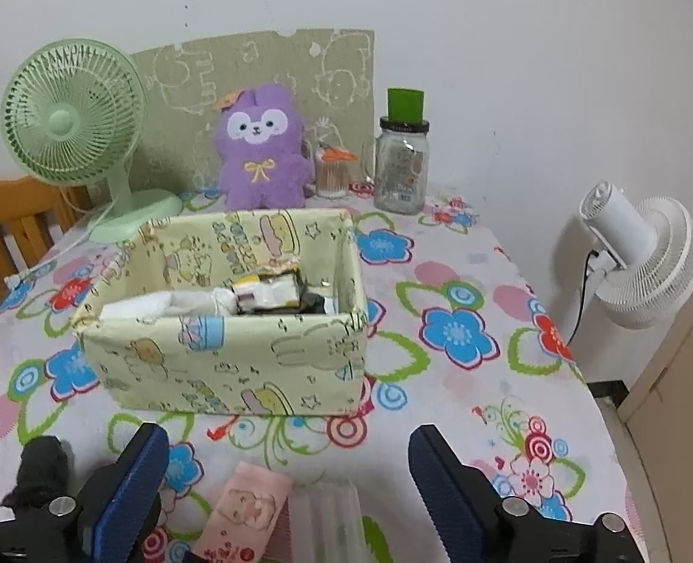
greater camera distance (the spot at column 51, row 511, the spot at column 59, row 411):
The spot at column 59, row 411.
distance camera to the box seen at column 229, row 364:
22.0 cm.
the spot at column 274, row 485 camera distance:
21.2 cm.
